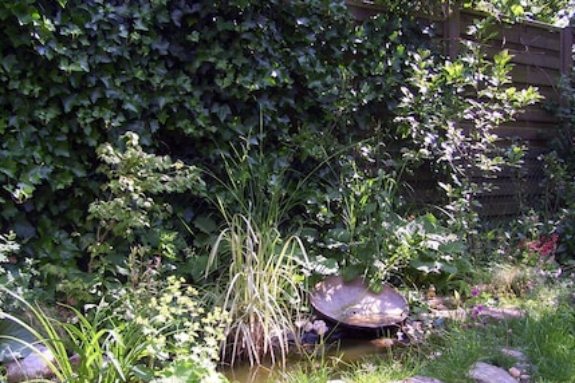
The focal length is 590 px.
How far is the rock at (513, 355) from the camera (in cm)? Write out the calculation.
Endpoints: (502, 348), (527, 362)
Real size ≈ 13.6 cm
Size in the image = √((527 - 502)² + (362 - 348)²) = 29 px
Depth = focal length × real size / size in the image = 590 × 13.6 / 29 = 276.7 cm
